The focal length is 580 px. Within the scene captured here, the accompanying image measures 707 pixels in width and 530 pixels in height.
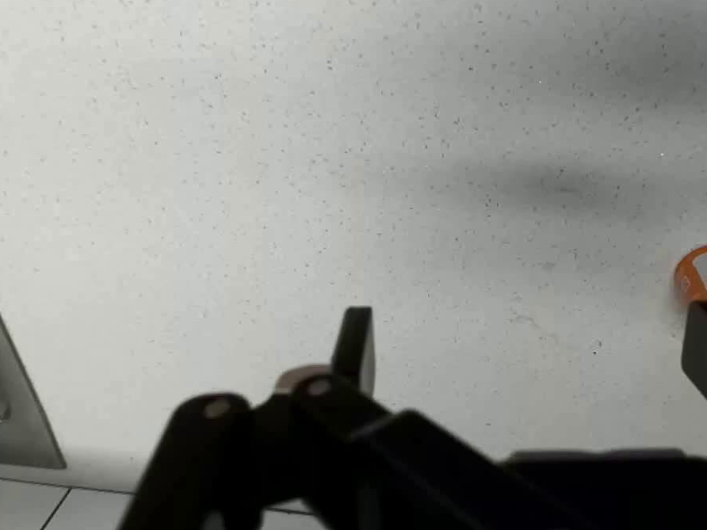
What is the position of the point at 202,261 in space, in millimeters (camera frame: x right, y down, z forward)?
(-132, -3, 536)

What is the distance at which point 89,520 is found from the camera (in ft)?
2.456

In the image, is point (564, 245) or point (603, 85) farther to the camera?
point (564, 245)

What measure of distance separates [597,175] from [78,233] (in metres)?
0.445

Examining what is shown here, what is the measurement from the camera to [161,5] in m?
0.419

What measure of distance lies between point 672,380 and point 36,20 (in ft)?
1.928

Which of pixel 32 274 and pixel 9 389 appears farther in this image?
pixel 9 389

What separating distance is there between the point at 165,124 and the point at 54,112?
0.090 meters

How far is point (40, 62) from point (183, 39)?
0.119m

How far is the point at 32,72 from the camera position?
1.543 feet

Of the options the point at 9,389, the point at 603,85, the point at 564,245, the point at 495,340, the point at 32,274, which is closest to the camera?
the point at 603,85

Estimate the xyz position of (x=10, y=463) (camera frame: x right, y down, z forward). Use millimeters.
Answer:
(-422, 247, 774)

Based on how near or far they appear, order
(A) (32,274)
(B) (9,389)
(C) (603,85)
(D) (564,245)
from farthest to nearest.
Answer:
1. (B) (9,389)
2. (A) (32,274)
3. (D) (564,245)
4. (C) (603,85)

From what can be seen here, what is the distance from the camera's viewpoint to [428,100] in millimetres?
411

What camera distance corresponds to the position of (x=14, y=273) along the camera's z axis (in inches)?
23.36

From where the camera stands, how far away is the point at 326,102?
430 mm

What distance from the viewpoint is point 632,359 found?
1.622 ft

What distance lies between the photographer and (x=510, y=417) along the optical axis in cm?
56.4

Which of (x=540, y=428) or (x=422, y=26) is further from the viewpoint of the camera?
(x=540, y=428)

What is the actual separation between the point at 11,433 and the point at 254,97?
0.551 meters

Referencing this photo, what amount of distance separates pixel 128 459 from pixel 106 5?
1.698 feet

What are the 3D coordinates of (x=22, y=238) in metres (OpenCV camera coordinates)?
(-0.298, -0.024, 0.566)

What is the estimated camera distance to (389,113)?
423mm
